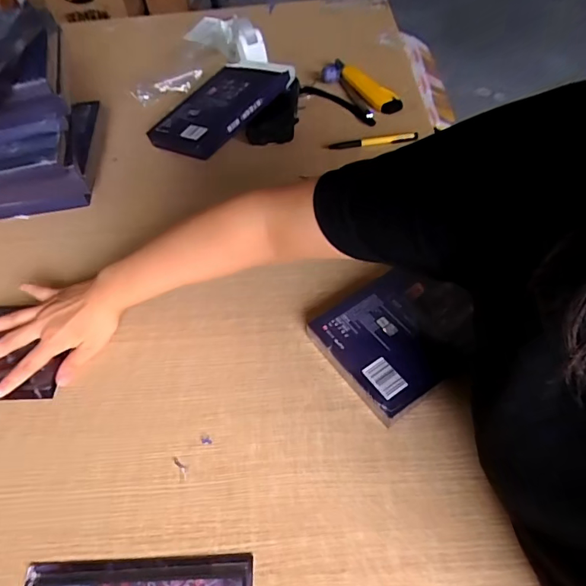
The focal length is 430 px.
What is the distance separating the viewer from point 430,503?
366mm

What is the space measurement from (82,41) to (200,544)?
3.694ft

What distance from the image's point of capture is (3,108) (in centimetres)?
51.8

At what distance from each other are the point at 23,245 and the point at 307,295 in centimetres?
39.7

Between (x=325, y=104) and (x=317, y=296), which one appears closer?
(x=317, y=296)

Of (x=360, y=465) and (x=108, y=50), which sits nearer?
(x=360, y=465)

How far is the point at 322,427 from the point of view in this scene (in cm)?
41.5

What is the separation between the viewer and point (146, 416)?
0.430 m

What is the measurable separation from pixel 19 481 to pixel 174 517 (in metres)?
0.155

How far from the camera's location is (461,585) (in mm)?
332

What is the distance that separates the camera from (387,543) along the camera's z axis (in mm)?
351

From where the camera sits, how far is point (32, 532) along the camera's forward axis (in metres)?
0.371

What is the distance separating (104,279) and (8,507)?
0.226 m

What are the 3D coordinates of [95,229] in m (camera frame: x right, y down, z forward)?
(-0.266, -0.084, 0.585)

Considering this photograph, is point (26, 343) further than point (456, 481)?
Yes

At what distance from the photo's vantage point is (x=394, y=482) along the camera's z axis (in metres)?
0.381

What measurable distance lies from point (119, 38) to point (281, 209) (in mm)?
942

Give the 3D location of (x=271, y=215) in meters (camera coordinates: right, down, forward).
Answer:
(-0.018, -0.065, 0.365)

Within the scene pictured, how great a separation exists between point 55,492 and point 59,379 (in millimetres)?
113

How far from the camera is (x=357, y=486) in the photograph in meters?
0.380

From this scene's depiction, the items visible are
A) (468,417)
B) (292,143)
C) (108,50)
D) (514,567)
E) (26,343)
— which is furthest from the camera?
(108,50)

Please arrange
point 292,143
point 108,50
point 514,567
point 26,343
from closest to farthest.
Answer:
point 514,567 < point 26,343 < point 292,143 < point 108,50

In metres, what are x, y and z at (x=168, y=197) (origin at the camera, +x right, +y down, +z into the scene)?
(-0.179, -0.137, 0.630)
